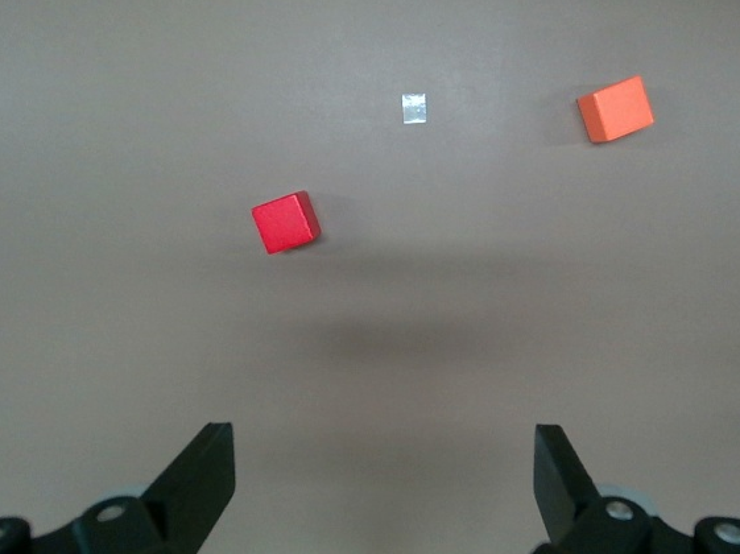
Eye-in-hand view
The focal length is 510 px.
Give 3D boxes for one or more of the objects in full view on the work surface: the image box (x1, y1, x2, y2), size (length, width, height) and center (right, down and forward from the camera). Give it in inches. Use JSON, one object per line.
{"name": "orange cube", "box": [578, 75, 654, 142], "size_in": [2.3, 2.0, 1.9], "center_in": [9.6, -6.6, 19.3]}
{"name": "red cube", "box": [252, 191, 321, 255], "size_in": [2.1, 1.9, 2.1], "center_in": [-3.2, -2.3, 21.0]}

